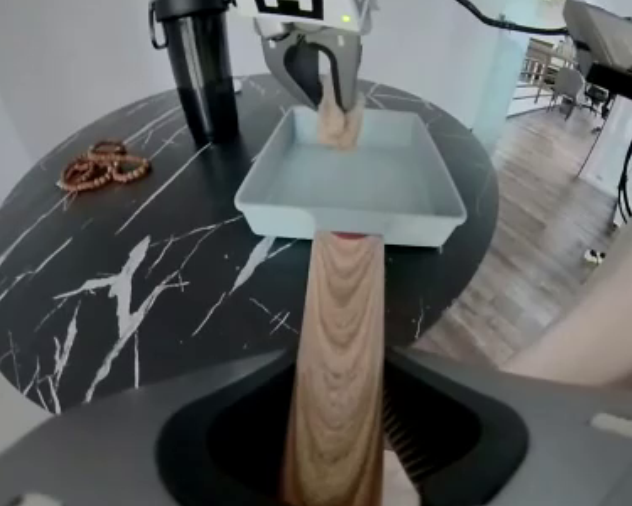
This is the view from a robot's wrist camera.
The distance from the camera to the point at 176,304 comes out to 166 millimeters.
The estimated distance from the point at 361,14 to the point at 417,294 is 201 millimeters.
Seen from the camera, the point at 304,257 lies at a depth of 190 millimeters.
The point at 130,36 appears at a camera distance of 489 millimeters.
From the lens, the point at 417,294 is about 165 millimeters away.
From the viewpoint of this photo, the point at 132,344 is 146 millimeters away.
For the point at 361,14 versus the point at 162,154, the deeper object is the point at 162,154.
Measured point to point, the point at 162,154 and the point at 176,304 are 252 millimeters apart.
